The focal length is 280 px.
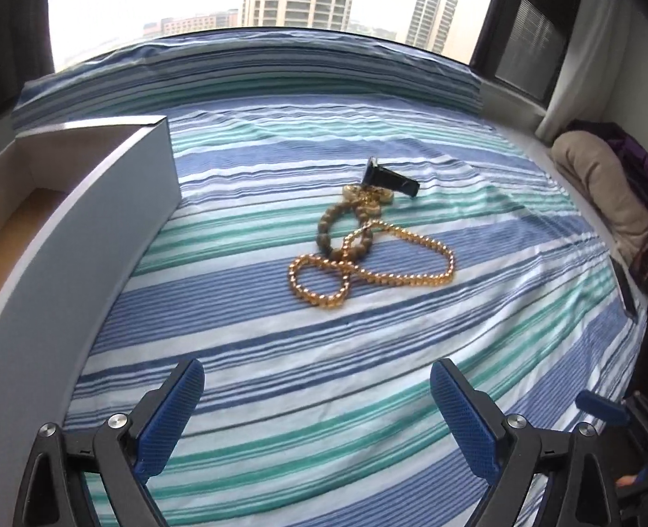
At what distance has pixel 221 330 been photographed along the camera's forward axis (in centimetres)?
20.1

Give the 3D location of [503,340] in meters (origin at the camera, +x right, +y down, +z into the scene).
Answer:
(0.177, 0.073, 0.232)

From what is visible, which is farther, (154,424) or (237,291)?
(237,291)

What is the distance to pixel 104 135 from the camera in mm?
196

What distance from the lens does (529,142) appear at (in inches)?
28.91

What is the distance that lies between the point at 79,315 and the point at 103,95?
48.8 cm

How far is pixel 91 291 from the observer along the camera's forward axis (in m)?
0.162

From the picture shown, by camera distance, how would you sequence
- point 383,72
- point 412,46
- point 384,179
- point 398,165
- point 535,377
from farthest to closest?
point 412,46 → point 383,72 → point 398,165 → point 384,179 → point 535,377

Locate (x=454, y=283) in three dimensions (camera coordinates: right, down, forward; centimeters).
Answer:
(13.2, 1.8, 26.7)

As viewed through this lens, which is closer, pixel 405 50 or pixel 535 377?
pixel 535 377

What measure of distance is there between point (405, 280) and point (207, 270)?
176 millimetres

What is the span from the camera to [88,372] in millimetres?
153

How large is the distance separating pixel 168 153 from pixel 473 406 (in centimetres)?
28.9

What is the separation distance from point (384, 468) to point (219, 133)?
0.446 meters

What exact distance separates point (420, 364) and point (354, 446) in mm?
84

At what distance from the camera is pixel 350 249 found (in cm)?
26.0

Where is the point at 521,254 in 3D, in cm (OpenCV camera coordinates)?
(26.8, -1.7, 32.1)

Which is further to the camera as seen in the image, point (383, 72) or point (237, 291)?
point (383, 72)

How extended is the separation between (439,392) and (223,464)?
0.142 metres

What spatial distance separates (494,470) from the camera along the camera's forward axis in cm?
5.1

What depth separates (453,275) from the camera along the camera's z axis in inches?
10.72

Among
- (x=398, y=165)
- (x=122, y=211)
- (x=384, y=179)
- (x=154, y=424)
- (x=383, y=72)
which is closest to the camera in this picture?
(x=154, y=424)

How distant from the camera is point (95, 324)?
0.170 metres
